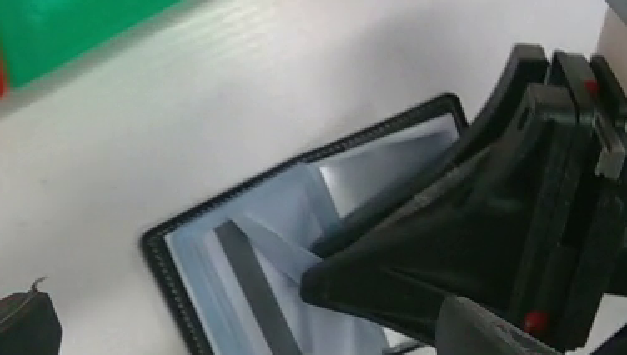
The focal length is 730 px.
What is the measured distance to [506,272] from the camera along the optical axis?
0.250 metres

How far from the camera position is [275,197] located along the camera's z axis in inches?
12.12

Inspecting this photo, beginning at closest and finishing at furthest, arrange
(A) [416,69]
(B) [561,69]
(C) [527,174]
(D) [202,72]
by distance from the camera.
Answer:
(C) [527,174] → (B) [561,69] → (D) [202,72] → (A) [416,69]

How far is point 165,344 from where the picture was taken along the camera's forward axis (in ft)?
0.914

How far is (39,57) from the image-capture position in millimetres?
224

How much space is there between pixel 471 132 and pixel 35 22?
160mm

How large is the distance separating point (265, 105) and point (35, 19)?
118 millimetres

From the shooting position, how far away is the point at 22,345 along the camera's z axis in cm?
12.5

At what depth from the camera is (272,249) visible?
0.986ft

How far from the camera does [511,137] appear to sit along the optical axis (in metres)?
0.238

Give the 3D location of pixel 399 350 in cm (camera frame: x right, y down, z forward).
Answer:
(4.0, 8.1, 33.7)

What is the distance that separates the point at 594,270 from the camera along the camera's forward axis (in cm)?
23.1

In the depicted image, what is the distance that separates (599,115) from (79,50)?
0.165 metres

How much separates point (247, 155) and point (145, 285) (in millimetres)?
70

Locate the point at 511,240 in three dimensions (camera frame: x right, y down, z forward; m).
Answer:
(0.065, 0.021, 0.244)

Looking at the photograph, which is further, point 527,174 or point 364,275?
point 364,275

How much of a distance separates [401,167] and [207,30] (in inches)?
4.36

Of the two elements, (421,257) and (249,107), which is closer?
(421,257)

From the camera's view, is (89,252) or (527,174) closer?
(527,174)

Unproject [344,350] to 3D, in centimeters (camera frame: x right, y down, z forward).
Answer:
(1.3, 7.7, 31.6)

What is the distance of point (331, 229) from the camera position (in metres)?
0.318

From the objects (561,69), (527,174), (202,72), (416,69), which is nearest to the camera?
(527,174)

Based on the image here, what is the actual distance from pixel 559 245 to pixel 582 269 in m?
0.010
